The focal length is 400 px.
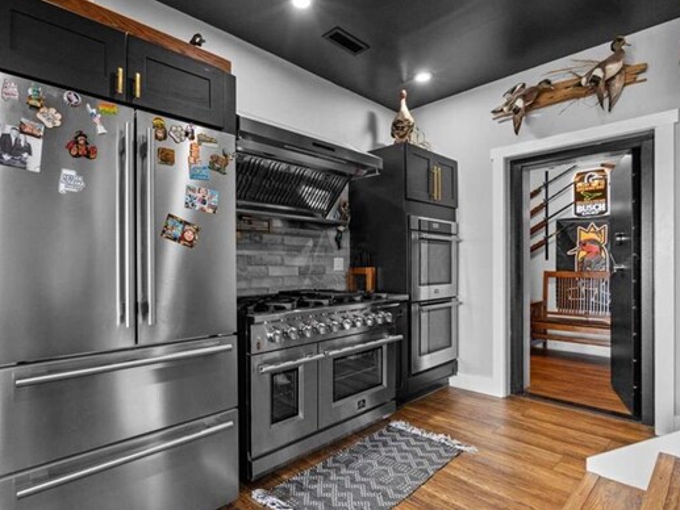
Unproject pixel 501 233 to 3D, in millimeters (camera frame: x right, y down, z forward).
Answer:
(1441, -191, 3641)

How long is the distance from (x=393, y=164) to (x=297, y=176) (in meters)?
0.86

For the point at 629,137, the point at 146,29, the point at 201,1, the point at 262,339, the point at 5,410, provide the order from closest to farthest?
the point at 5,410 → the point at 146,29 → the point at 262,339 → the point at 201,1 → the point at 629,137

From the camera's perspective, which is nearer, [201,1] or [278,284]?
[201,1]

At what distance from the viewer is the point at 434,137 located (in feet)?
13.7

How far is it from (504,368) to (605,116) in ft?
7.21

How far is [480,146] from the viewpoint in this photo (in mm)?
3825

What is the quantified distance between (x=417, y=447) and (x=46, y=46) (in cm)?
281

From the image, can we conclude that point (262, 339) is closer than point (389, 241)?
Yes

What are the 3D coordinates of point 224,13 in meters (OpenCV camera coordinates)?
(-0.77, -1.59, 2.62)

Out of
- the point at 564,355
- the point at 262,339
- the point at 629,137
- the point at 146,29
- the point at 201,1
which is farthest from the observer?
the point at 564,355

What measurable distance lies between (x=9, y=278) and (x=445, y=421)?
2.86 m

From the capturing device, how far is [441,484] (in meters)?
2.17

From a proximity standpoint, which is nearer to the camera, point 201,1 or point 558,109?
point 201,1

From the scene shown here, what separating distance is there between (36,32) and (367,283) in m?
2.68

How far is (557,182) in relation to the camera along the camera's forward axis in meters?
5.91

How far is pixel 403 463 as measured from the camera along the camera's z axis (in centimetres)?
238

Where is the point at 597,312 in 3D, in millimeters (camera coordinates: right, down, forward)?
(3430, 770, 5473)

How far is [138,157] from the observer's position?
1635 mm

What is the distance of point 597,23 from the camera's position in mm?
2876

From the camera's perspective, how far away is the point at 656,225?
2944mm

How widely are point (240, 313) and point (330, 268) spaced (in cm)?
153

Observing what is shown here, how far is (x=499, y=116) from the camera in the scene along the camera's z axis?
12.1 feet
